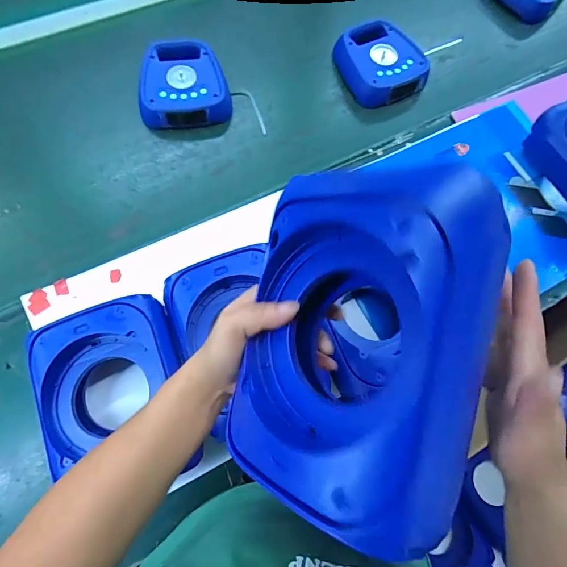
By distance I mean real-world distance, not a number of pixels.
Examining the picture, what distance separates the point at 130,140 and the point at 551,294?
0.764 m

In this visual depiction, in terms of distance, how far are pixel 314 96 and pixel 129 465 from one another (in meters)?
0.839

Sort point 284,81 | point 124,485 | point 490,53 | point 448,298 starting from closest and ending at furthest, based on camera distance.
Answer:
1. point 448,298
2. point 124,485
3. point 490,53
4. point 284,81

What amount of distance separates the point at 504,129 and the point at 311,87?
416 millimetres

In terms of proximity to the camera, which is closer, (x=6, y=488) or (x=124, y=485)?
(x=124, y=485)

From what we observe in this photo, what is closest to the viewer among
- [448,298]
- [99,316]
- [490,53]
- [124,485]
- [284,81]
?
[448,298]

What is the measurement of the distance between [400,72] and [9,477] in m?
0.892

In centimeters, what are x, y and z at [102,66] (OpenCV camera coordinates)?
(-35.1, -42.1, 73.5)

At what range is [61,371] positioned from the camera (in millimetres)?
458

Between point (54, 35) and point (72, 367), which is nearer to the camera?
point (72, 367)

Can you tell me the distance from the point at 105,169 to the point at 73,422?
0.405 m

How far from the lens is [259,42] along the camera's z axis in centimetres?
83.8

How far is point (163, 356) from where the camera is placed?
46.6 centimetres

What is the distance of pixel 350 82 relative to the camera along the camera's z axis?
0.713 metres

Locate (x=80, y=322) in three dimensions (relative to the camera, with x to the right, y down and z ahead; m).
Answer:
(-0.246, 0.047, 0.461)

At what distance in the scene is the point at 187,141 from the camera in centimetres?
68.2

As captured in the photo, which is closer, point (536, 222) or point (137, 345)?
point (137, 345)

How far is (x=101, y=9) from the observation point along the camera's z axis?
0.747 m

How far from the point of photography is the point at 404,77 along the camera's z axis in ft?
2.282

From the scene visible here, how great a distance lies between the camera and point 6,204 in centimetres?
60.9

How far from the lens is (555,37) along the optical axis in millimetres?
788

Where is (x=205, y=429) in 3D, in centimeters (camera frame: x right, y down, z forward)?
(-6.6, 12.5, 32.4)

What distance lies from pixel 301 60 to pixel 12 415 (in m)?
0.861
